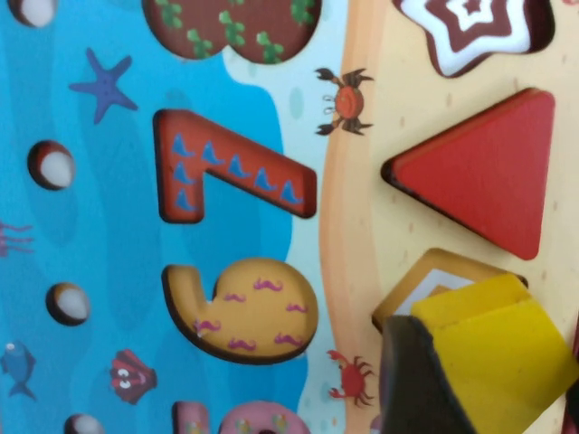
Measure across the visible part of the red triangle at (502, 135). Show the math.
True size ≈ 3.1 cm
Opposite edges: (455, 219), (530, 88)
Size in pixels = √((530 - 455)² + (219 - 88)²) = 151 px
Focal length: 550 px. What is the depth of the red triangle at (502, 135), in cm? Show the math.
Depth = focal length · true size / size in pixels = 550 · 3.1 / 151 = 11.3 cm
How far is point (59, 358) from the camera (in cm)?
14.6
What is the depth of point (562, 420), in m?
0.135
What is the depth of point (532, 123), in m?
0.114
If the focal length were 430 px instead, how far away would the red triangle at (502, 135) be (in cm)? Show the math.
Depth = focal length · true size / size in pixels = 430 · 3.1 / 151 = 8.8 cm
